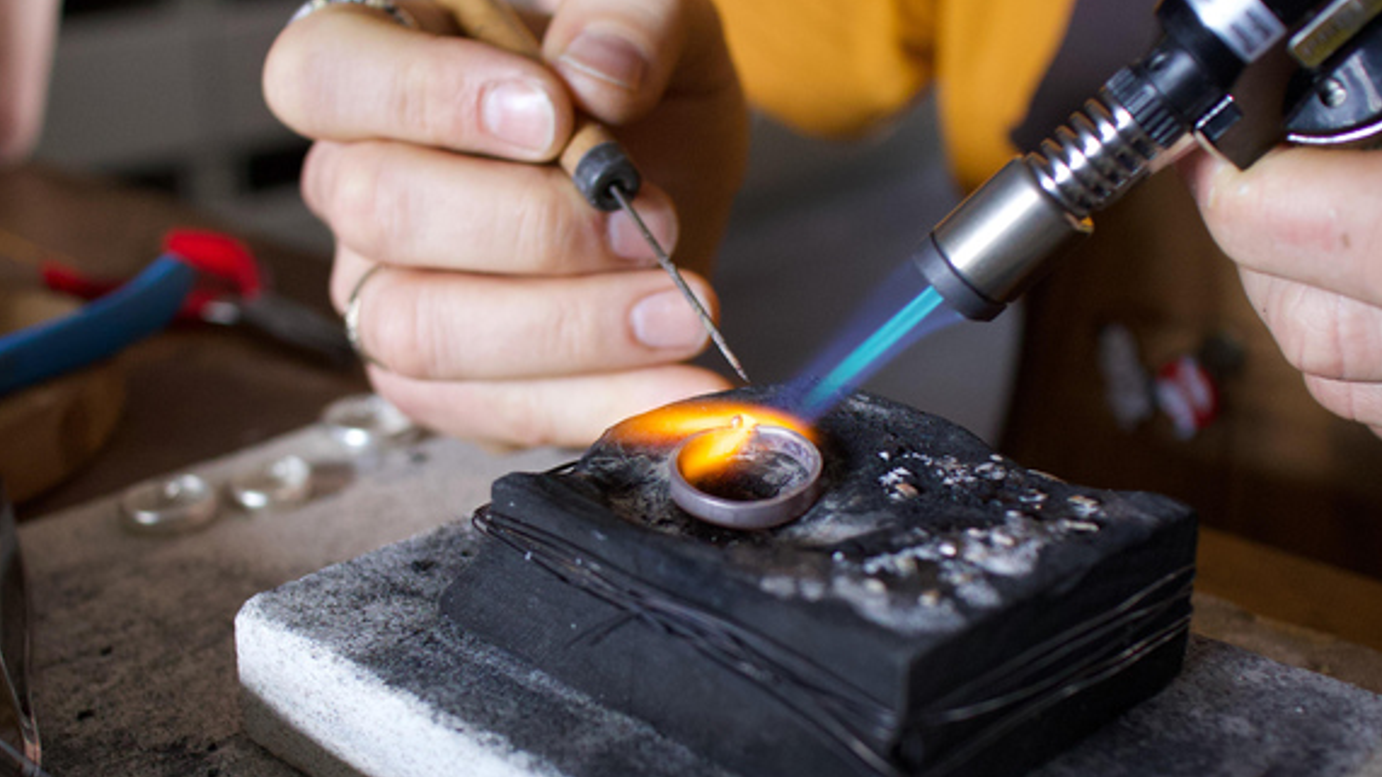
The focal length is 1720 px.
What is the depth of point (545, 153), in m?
0.294
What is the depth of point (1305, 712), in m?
0.218
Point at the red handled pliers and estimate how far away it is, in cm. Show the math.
Position in the image: (228, 296)
Edges: (42, 265), (344, 330)
Size in pixels = √((344 − 42)² + (330 − 265)²) = 309 px
Physical size ≈ 6.8 cm
Depth = focal length × physical size / size in pixels = 1720 × 6.8 / 309 = 37.9 cm
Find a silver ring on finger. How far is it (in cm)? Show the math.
Position in the image: (354, 1)
Edges: (294, 10), (407, 10)
Size in pixels = 407 − 294 = 113 px
Physical size ≈ 2.1 cm
Depth = focal length × physical size / size in pixels = 1720 × 2.1 / 113 = 32.0 cm
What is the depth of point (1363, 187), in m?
0.217
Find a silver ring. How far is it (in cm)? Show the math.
Position in the image: (746, 475)
Edges: (669, 478), (821, 475)
Size in pixels = √((821 − 669)² + (478 − 475)²) = 152 px
Physical size ≈ 2.1 cm
Depth = focal length × physical size / size in pixels = 1720 × 2.1 / 152 = 23.8 cm
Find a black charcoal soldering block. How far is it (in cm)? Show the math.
Position in the image: (848, 616)
Edges: (448, 594), (1182, 637)
Size in pixels = √((1182 − 448)² + (637 − 594)²) = 735 px
Physical size ≈ 8.9 cm
Depth = focal length × physical size / size in pixels = 1720 × 8.9 / 735 = 20.8 cm
